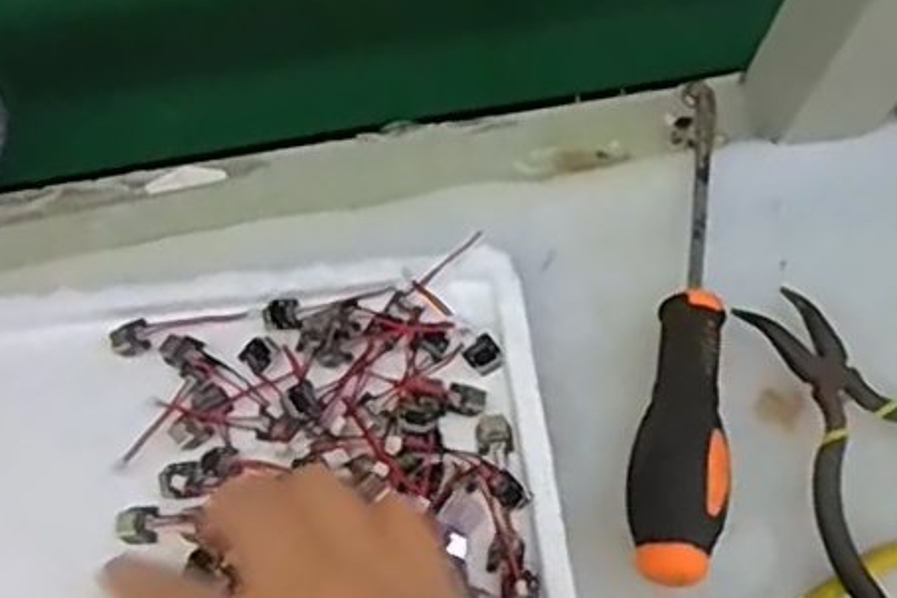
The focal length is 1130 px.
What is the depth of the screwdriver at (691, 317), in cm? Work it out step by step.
Edge pixels: (685, 86), (685, 587)
Real size parallel to the image plane ≈ 18.3 cm
Size in the image = 587 - 86 = 501 px
Distance = focal length × real size / size in the image = 1130 × 18.3 / 501 = 41.3 cm
